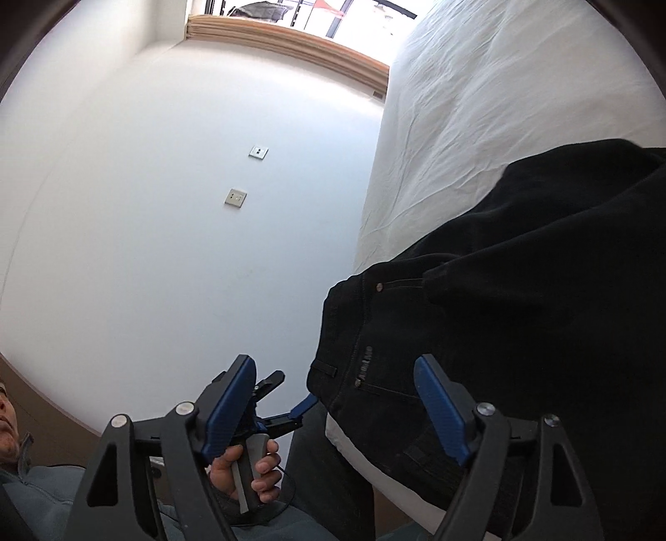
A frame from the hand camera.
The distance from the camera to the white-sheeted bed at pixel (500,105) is 17.0 cm.
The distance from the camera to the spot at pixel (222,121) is 107.2 cm.
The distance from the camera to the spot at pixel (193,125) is 100.6 cm.
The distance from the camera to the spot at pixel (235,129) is 108.8 cm.
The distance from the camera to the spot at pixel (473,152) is 21.3 cm.
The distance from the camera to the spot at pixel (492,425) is 6.1 cm.
